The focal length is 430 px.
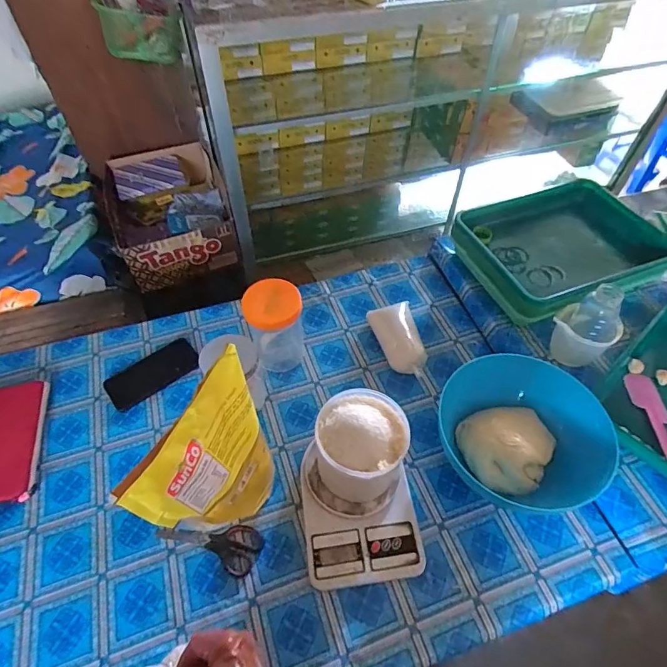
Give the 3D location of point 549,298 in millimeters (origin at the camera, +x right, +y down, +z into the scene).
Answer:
(368, -59, 736)

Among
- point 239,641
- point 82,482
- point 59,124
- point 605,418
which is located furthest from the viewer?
point 59,124

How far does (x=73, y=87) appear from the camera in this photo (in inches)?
44.44

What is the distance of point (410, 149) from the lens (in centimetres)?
149.5

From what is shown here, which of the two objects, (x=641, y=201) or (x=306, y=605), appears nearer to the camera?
(x=306, y=605)

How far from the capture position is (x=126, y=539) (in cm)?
62.3

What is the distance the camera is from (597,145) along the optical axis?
1.584 m

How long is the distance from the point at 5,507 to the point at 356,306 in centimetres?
66.8

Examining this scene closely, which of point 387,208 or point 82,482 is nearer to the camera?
point 82,482

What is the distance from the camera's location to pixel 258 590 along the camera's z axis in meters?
0.584

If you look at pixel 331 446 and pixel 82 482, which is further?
pixel 82 482

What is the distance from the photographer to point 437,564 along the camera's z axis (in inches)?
23.75

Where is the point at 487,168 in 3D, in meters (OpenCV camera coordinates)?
(0.711, -0.763, 2.000)

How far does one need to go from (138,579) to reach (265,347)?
0.396 m

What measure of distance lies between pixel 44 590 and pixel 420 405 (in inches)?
23.99

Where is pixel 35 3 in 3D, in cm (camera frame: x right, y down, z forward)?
(-69.0, -76.4, 100.0)

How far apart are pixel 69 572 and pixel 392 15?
139.5cm

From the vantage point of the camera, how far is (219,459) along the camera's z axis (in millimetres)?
517

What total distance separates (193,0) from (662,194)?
1.126 metres

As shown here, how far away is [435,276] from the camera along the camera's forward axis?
3.060 ft

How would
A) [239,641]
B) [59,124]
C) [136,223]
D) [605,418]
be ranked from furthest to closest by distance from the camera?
[59,124] > [136,223] > [605,418] > [239,641]

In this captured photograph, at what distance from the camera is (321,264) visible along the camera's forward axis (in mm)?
1621

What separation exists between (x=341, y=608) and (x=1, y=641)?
1.422 feet
